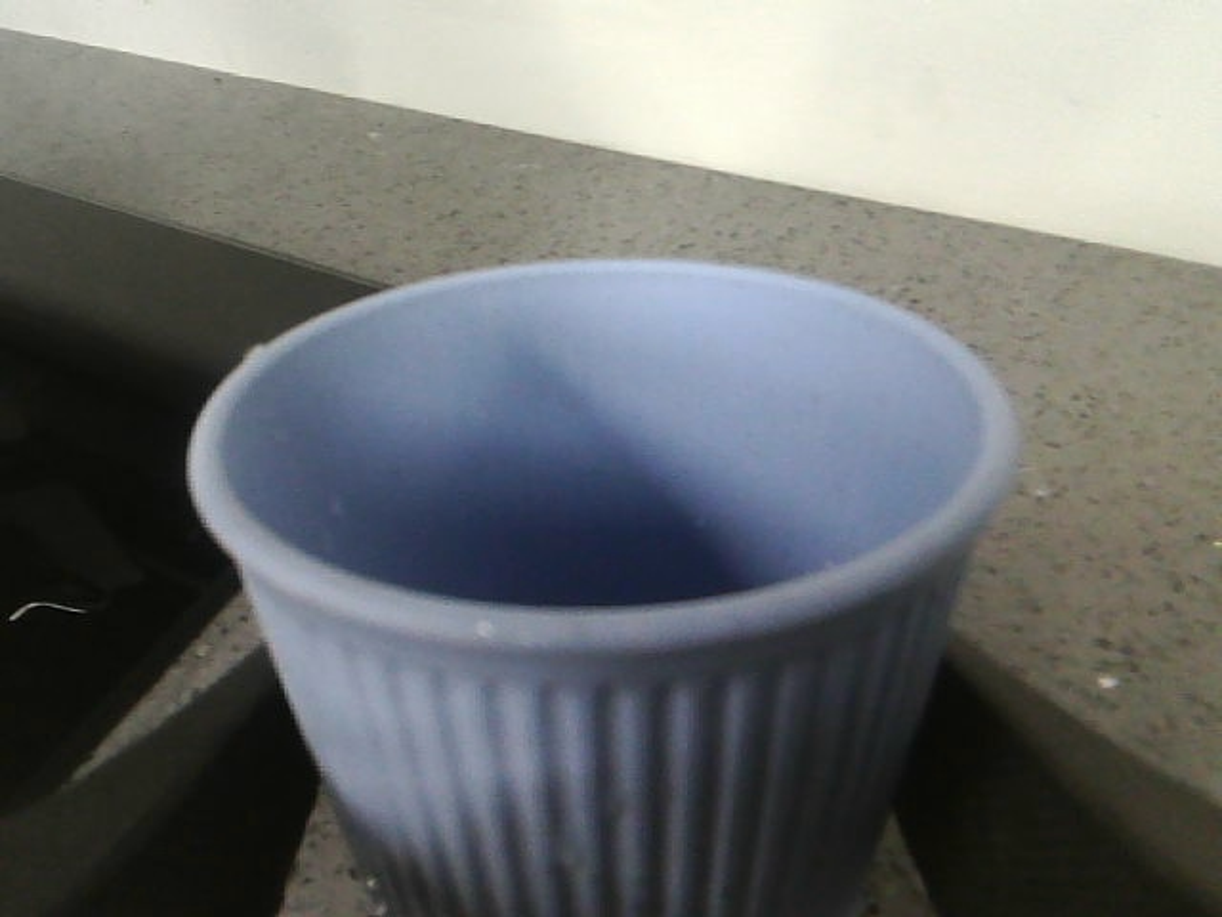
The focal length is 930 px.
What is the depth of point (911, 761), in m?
0.105
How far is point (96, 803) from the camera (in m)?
0.076
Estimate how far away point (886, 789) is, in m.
0.086
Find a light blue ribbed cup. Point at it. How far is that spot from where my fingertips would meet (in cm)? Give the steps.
Where the fingertips would meet: at (623, 692), depth: about 11.7 cm
Light blue ribbed cup: at (600, 539), depth: about 12.8 cm
Forward = object depth - fingertip depth = 12.8 - 11.7 = 1.1 cm
Right of the fingertips: about -0.3 cm
Down from the fingertips: about -1.8 cm
Straight-line distance = sqrt(forward^2 + right^2 + down^2) = sqrt(1.1^2 + (-0.3)^2 + (-1.8)^2) = 2.1 cm
